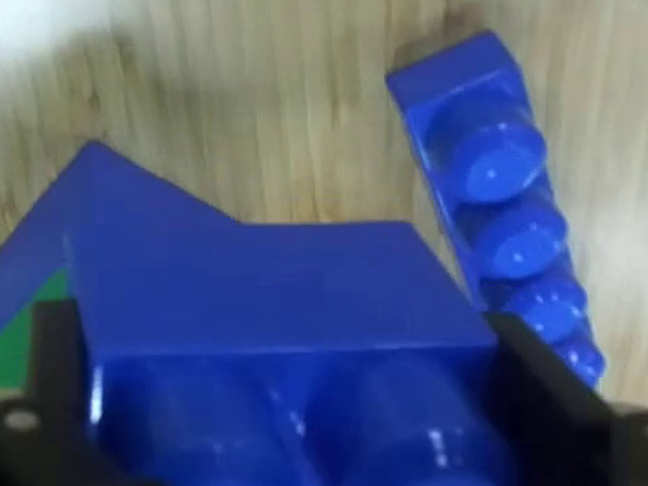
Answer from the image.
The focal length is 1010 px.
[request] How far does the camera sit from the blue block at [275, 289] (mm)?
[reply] 158 mm
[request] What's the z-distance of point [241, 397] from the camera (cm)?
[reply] 13.9 cm
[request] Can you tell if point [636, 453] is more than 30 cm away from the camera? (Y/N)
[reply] N
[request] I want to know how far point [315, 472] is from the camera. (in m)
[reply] 0.146 m
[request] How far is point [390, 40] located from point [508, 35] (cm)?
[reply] 3.3 cm
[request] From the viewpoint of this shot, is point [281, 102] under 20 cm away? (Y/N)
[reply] N
